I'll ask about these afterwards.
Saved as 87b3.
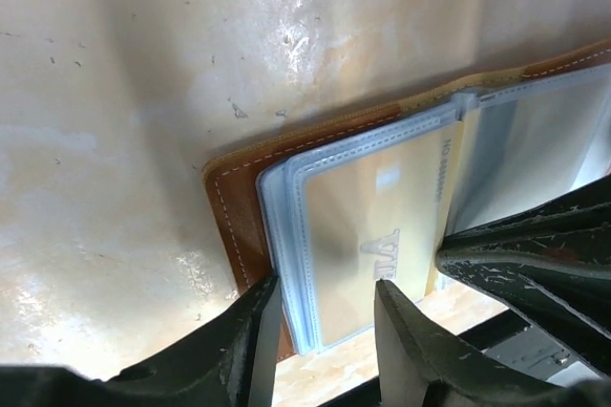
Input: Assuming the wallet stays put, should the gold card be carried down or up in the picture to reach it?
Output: up
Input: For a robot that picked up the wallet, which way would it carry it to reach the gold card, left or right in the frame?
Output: left
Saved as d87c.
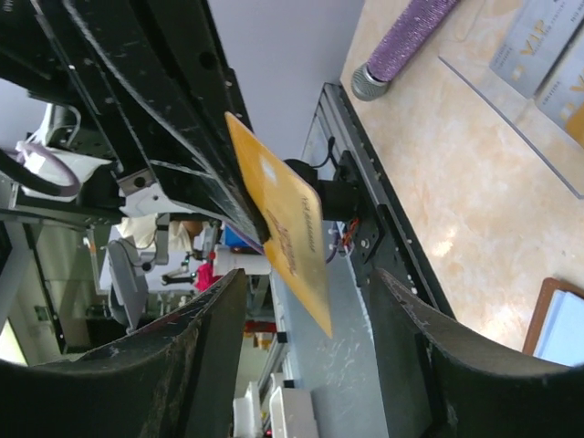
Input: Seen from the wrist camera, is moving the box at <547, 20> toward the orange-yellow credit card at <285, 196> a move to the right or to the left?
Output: left
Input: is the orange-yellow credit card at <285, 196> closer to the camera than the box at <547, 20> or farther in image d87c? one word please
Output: closer
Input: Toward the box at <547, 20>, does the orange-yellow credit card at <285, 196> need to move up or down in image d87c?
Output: up
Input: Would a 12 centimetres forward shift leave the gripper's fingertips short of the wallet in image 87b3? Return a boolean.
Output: False
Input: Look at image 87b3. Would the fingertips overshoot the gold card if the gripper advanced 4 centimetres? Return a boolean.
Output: True
